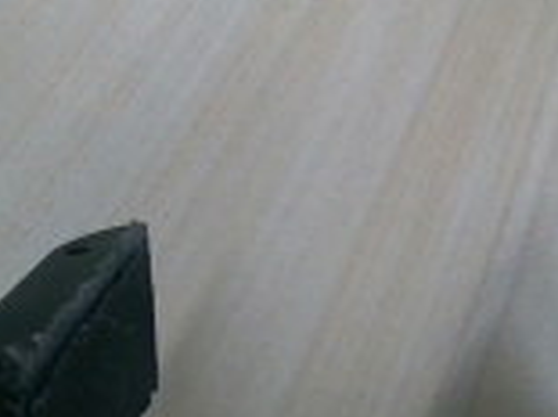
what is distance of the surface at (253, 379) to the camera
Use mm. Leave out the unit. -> 119
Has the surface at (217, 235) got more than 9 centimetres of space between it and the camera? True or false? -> true
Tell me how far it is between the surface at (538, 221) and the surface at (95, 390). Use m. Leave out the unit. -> 0.083
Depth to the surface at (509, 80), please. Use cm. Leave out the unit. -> 14.0
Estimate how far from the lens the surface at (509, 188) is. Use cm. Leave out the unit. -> 13.3
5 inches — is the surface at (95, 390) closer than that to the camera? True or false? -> true
